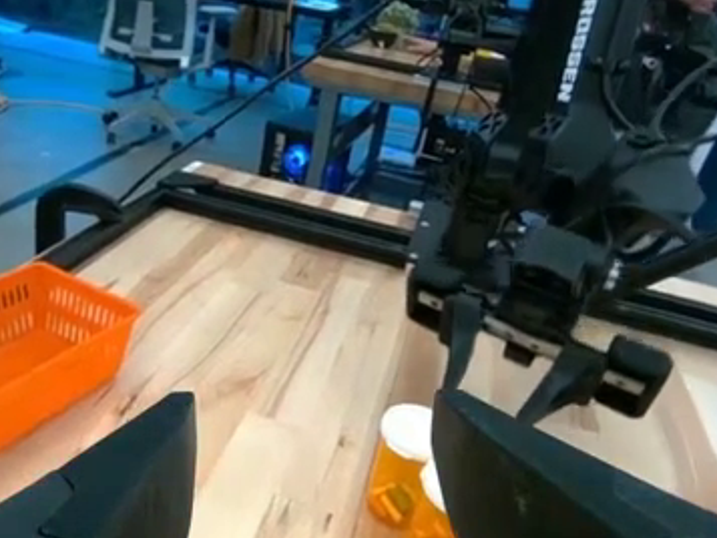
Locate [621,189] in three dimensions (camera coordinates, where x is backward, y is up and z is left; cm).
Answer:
(-47.5, 5.3, -17.5)

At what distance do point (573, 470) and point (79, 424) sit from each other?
403mm

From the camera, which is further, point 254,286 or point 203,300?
point 254,286

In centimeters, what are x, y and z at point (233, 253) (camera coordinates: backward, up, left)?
(-69.6, 1.6, 13.7)

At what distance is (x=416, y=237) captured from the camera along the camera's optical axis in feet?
2.51

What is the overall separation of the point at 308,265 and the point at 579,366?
32.3cm

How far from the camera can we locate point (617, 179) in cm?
47.9

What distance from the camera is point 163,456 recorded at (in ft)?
0.26

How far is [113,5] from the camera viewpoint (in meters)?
3.15

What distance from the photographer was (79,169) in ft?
9.77

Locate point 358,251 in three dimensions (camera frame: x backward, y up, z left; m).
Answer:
(-0.750, 0.019, 0.003)

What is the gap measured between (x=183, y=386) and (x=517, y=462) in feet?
1.41

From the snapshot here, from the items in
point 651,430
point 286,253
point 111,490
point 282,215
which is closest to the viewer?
point 111,490

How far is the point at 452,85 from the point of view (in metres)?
1.93

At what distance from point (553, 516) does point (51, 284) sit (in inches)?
18.90

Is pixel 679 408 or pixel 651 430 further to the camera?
pixel 679 408

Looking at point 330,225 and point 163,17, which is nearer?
point 330,225

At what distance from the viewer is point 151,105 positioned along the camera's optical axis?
11.448 feet

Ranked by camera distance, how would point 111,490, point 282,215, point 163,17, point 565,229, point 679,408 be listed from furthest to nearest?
1. point 163,17
2. point 282,215
3. point 679,408
4. point 565,229
5. point 111,490

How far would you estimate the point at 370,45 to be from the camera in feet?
7.18

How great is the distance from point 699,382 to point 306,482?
421 mm

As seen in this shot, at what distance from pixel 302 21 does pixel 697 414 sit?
336.6 centimetres

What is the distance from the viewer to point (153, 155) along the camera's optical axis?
330.4cm
